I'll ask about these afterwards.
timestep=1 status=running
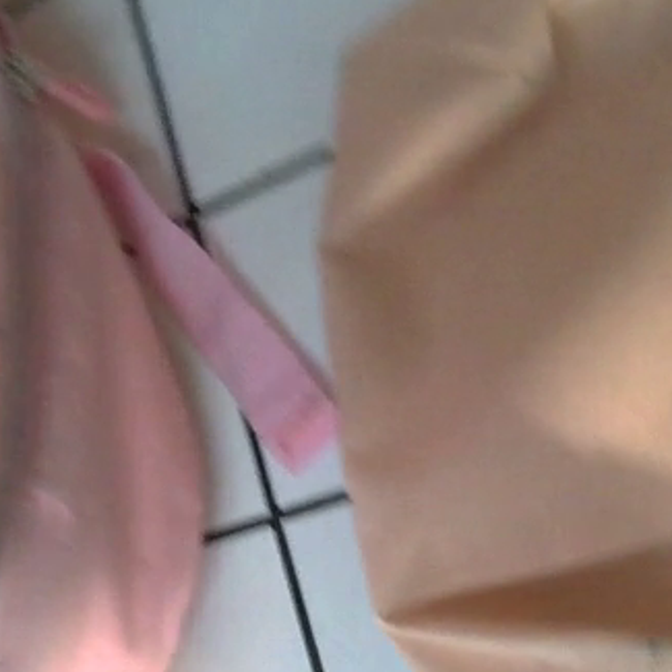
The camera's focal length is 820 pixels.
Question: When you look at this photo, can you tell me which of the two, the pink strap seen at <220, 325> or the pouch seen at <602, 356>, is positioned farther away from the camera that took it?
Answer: the pink strap

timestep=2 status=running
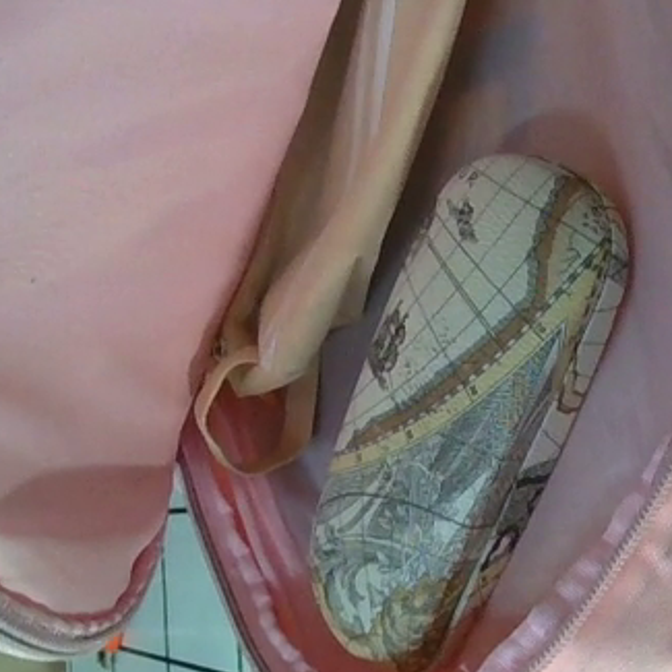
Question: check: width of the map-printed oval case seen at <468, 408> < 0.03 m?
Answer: no

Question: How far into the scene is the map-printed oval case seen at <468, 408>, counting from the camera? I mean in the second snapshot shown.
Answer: around 0.215 m

